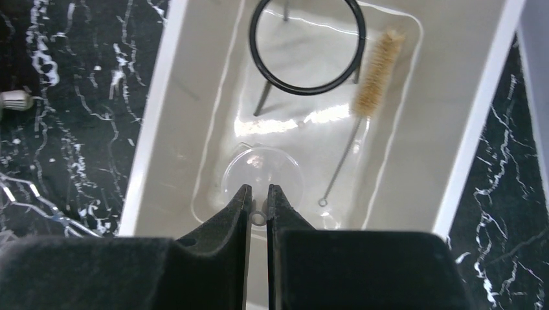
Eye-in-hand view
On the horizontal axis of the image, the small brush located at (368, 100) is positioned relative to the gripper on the right.
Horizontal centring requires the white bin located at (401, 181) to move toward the left.
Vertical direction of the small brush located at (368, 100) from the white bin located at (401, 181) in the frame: up
